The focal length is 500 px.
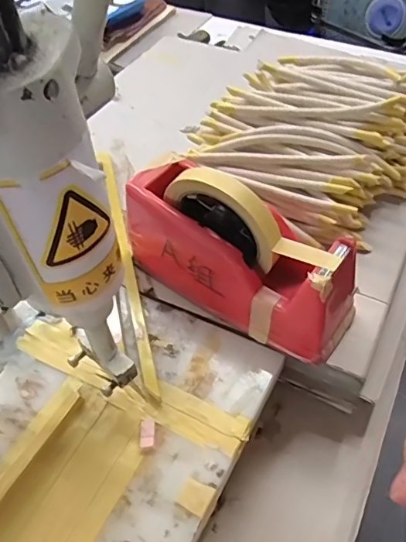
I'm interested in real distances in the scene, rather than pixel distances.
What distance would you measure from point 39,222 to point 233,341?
233mm

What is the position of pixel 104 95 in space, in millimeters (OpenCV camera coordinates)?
(-58, -105, 303)

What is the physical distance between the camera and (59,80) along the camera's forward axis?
0.195 metres

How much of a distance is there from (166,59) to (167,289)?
0.405 m

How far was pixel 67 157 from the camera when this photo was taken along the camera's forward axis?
21.3cm

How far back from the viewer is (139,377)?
1.313 ft

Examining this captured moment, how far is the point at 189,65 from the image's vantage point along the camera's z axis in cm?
69.4

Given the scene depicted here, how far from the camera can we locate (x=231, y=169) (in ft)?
1.611

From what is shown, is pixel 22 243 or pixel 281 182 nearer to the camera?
pixel 22 243

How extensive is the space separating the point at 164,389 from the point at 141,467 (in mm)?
60

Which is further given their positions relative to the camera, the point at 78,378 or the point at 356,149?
the point at 356,149

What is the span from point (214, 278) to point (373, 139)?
21.5 cm

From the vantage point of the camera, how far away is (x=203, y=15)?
2.994ft

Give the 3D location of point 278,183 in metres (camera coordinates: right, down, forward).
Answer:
(0.073, -0.084, 0.479)

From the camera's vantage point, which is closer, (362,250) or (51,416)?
(51,416)

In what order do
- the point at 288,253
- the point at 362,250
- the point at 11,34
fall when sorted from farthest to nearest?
the point at 362,250, the point at 288,253, the point at 11,34

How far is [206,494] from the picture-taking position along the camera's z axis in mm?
349

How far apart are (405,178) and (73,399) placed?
0.382 m

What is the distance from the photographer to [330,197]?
1.546ft

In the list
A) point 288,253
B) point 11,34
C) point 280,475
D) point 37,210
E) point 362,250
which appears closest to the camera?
point 11,34

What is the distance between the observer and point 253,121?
0.522 metres

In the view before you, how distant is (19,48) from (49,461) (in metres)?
0.284

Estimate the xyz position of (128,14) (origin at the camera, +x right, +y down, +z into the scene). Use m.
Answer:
(-0.125, -0.436, 0.853)
